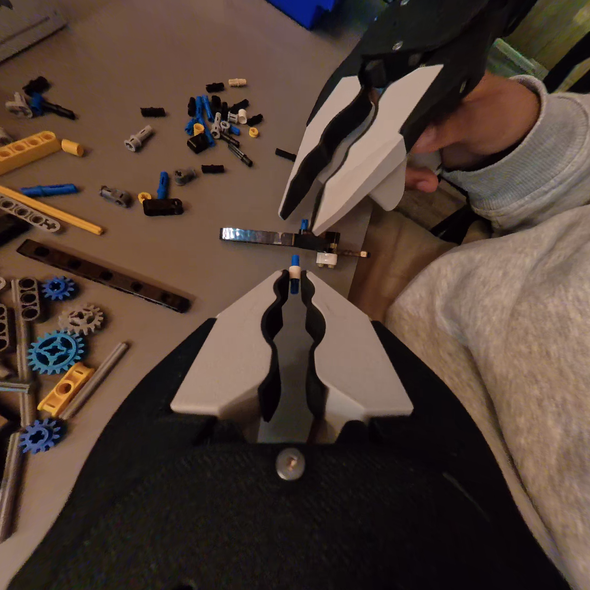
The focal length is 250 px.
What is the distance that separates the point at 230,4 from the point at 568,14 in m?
4.44

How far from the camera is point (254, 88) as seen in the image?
0.769 feet

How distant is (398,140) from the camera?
12.5 cm

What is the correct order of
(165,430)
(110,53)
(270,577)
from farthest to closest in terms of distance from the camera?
1. (110,53)
2. (165,430)
3. (270,577)

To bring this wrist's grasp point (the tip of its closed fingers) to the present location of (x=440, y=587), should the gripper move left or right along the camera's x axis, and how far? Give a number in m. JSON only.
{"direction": "right", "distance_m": 0.022}

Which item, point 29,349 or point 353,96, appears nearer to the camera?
point 29,349

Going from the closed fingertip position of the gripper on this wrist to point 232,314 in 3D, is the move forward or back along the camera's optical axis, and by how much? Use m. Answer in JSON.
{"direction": "back", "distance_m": 0.056}

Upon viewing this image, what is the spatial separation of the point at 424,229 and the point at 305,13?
287mm

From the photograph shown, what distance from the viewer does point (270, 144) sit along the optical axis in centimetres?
21.8

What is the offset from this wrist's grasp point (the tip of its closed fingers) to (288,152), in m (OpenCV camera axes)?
(-0.006, -0.114, 0.069)

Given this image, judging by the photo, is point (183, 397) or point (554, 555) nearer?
point (183, 397)

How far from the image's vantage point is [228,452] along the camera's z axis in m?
0.05

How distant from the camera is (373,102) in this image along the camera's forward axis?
0.18 meters

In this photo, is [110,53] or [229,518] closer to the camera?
[229,518]

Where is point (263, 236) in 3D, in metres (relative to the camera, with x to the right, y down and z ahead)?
(-0.019, -0.036, 0.150)

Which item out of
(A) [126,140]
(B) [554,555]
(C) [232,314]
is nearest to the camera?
(C) [232,314]

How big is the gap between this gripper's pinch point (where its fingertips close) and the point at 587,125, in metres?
0.25

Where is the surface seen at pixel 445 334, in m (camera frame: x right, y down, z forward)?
(0.112, 0.030, 0.185)

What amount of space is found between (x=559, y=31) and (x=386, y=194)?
4.57 metres

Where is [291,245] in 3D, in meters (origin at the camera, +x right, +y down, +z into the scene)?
(-0.002, -0.031, 0.155)

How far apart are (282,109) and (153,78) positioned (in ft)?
0.36

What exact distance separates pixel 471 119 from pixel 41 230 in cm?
27.1

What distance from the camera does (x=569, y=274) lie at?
0.548 ft

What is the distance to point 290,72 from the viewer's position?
0.852 ft

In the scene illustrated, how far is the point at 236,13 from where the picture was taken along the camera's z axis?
26.2 centimetres

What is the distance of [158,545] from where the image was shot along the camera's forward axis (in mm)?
40

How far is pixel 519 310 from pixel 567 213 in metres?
0.11
